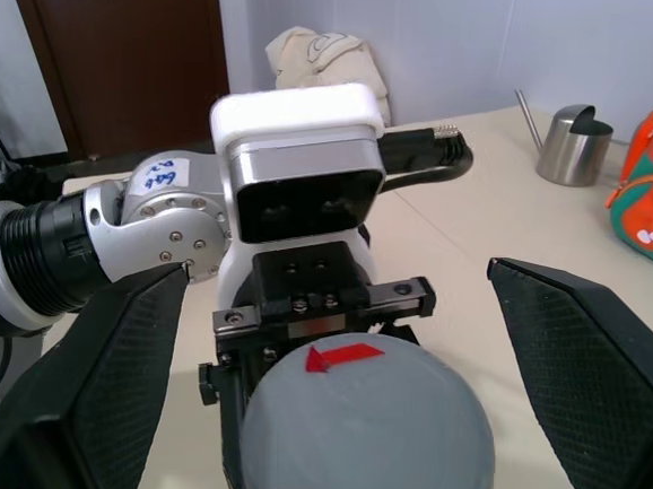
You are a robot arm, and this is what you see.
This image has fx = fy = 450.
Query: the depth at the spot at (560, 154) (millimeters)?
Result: Roughly 598 millimeters
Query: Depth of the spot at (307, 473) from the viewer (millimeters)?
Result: Roughly 73 millimeters
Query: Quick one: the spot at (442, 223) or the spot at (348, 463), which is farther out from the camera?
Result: The spot at (442, 223)
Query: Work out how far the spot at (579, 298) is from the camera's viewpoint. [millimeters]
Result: Roughly 75 millimeters
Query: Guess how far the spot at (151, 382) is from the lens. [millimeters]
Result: Roughly 79 millimeters
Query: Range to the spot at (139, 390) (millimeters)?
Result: Roughly 73 millimeters
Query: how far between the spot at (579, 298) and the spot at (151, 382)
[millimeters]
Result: Roughly 74 millimeters
